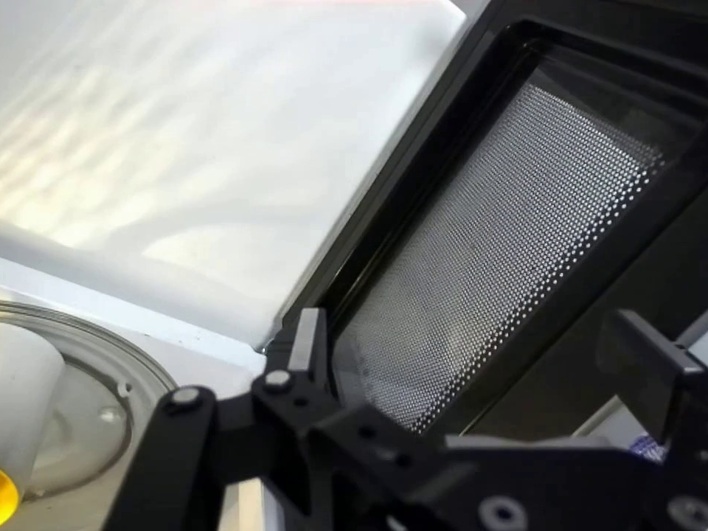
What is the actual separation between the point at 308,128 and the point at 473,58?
11.7cm

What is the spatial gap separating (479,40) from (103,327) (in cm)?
31.3

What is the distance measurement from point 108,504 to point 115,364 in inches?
6.60

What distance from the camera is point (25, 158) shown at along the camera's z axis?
1.064 ft

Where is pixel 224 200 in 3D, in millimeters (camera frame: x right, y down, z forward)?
(-93, -47, 367)

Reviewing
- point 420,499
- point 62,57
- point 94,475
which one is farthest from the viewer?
point 94,475

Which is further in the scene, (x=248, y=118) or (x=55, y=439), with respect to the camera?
(x=55, y=439)

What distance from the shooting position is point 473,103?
0.320 m

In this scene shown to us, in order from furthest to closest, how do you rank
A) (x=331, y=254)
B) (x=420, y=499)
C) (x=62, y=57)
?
(x=331, y=254), (x=62, y=57), (x=420, y=499)

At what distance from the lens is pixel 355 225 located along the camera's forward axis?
361 millimetres

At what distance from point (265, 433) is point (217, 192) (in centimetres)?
27.9

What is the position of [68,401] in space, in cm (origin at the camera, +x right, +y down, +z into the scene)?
(-21.1, 10.1, 37.8)

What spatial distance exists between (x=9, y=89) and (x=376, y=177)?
9.28 inches

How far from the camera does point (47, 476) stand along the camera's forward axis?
1.362 feet

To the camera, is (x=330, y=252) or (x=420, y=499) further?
(x=330, y=252)

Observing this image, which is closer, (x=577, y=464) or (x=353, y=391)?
(x=577, y=464)

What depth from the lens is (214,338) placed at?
15.98 inches

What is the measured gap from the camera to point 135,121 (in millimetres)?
325

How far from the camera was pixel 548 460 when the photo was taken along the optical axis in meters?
0.086

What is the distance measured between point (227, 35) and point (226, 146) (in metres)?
0.070

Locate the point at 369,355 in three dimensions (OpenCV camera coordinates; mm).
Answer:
(10, 60, 339)

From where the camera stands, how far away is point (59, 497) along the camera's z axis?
432 millimetres

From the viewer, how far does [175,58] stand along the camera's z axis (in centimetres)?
31.0
